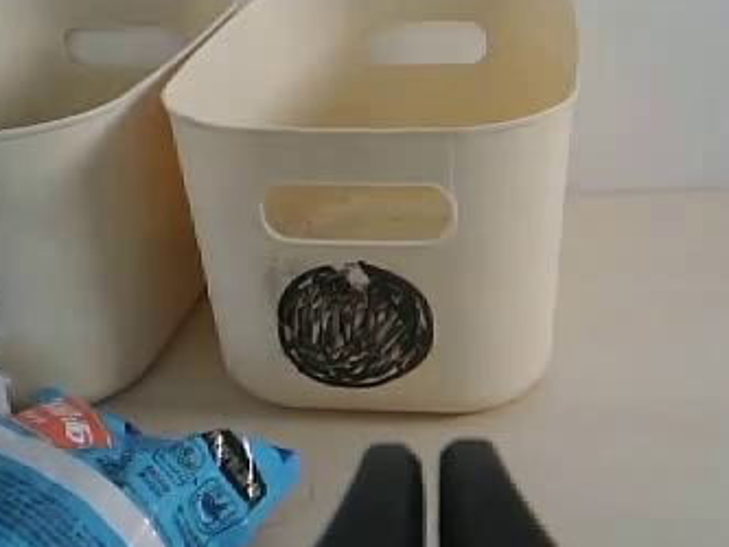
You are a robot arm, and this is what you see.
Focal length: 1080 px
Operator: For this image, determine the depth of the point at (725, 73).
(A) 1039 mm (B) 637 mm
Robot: (B) 637 mm
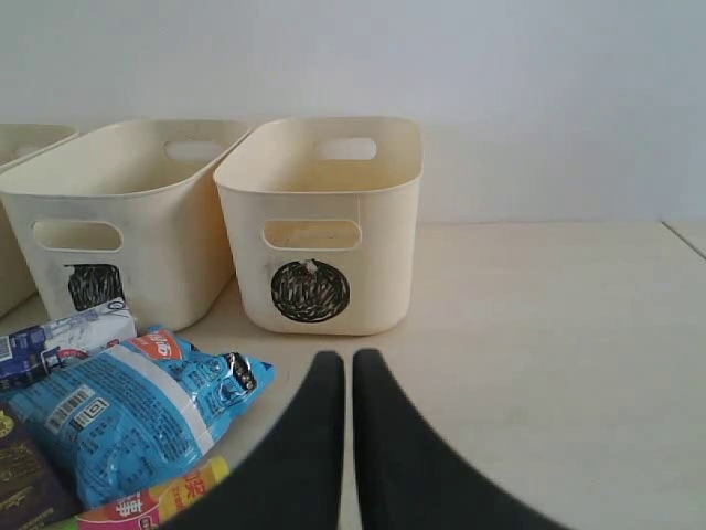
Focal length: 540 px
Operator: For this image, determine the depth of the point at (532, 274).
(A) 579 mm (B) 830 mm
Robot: (A) 579 mm
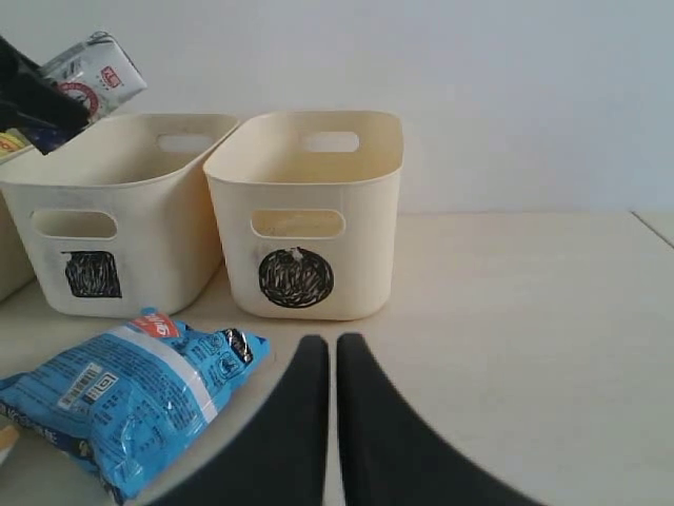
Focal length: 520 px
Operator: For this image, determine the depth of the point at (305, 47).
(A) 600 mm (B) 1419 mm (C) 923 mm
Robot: (A) 600 mm
